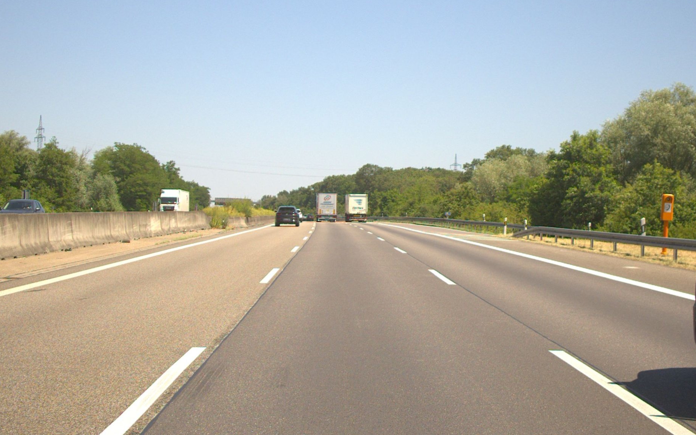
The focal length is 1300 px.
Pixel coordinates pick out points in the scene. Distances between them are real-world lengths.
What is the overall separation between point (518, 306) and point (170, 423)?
11342 millimetres

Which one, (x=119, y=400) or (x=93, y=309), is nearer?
(x=119, y=400)

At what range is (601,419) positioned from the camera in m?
9.40

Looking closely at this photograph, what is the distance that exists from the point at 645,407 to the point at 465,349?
3.77 meters

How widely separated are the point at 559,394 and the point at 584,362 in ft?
7.46

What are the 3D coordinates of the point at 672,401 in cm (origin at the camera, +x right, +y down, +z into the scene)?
(255, 144, 1019)

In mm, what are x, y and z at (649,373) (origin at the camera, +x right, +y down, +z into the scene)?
(2762, 1417, 11863)

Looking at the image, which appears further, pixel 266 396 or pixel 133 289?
pixel 133 289

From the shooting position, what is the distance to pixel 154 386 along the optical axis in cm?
1045

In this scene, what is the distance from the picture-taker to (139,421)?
8.92 metres

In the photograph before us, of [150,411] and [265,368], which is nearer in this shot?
[150,411]

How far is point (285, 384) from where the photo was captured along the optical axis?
422 inches

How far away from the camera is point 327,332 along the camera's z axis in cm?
1502

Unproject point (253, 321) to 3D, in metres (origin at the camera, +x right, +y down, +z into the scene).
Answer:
(-1.20, 1.31, 16.44)

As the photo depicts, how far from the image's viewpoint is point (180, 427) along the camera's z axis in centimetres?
872

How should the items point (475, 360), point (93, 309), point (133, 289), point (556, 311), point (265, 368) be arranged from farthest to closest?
point (133, 289), point (556, 311), point (93, 309), point (475, 360), point (265, 368)

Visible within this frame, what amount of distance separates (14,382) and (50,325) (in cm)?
494

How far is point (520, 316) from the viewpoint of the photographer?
17.8 m

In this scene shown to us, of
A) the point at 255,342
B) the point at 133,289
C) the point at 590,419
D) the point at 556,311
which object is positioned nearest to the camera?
the point at 590,419

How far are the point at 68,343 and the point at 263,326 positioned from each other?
2969 millimetres

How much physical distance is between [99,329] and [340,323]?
3195mm

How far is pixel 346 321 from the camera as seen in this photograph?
16761mm

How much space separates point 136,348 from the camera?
1333 cm
